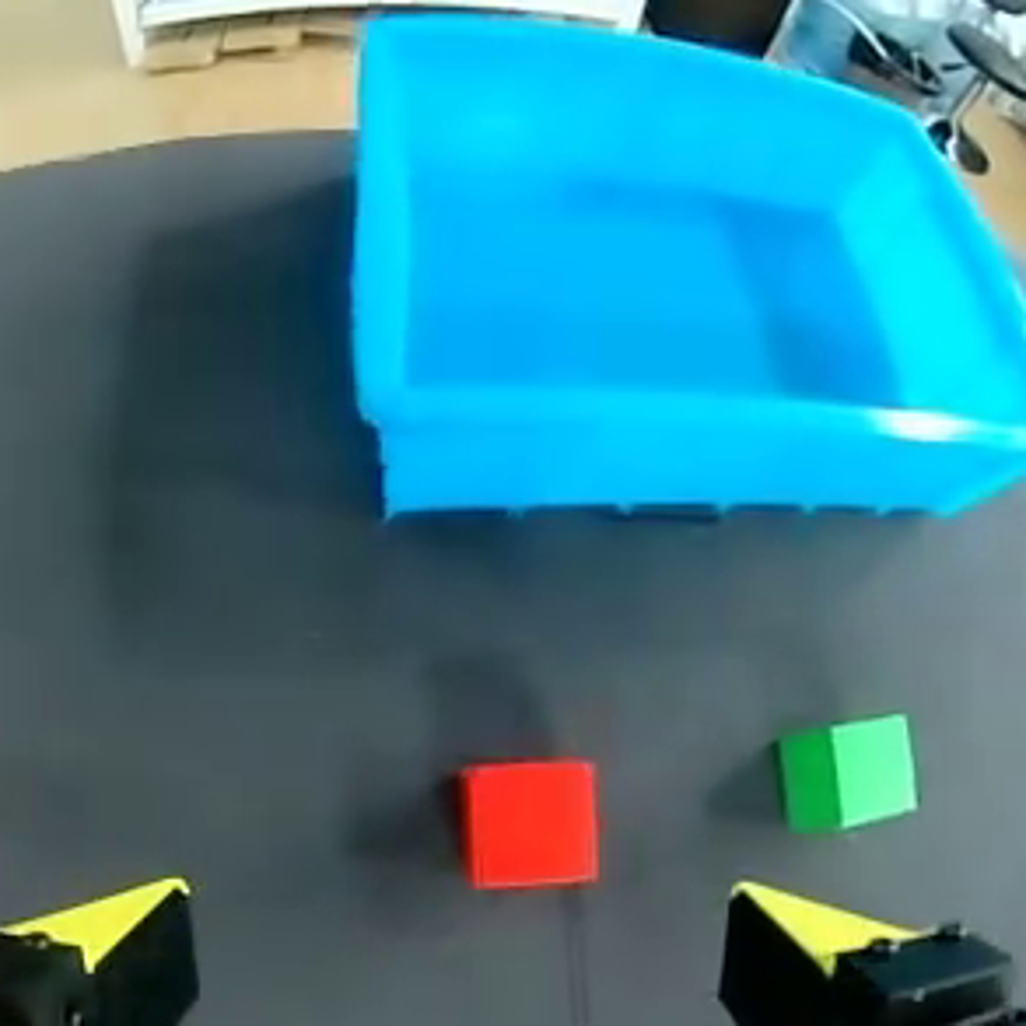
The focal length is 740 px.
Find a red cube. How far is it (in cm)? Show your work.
Position in the image: (530, 817)
Opposite edges: (460, 824), (600, 824)
Size in pixels = 600 - 460 = 140 px
Real size ≈ 3.4 cm
Distance = focal length × real size / size in pixels = 740 × 3.4 / 140 = 18.0 cm
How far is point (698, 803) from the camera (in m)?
0.204
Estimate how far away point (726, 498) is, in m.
0.219
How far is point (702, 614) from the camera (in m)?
0.219
